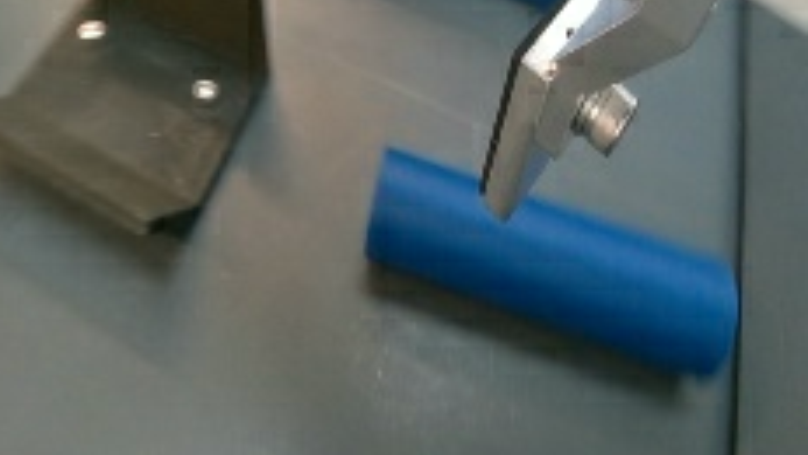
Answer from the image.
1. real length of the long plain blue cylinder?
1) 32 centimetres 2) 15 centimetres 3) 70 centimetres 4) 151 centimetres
2
